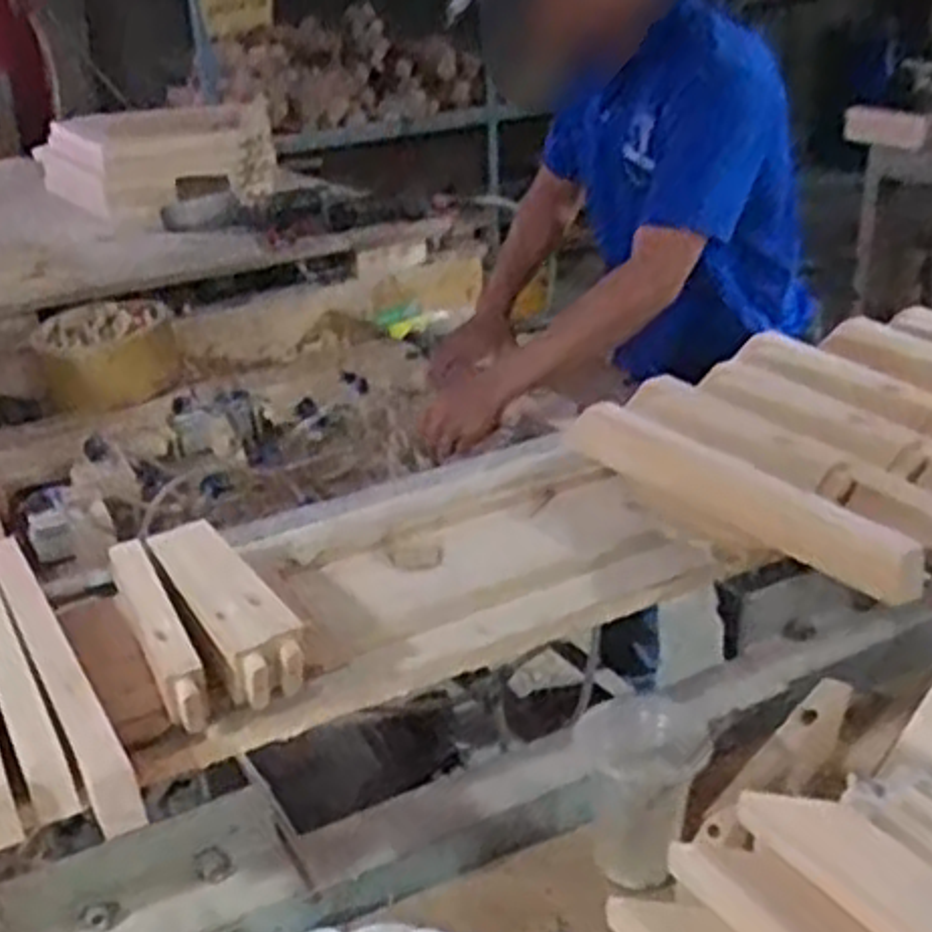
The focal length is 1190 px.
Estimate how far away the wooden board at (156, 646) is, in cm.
96.4
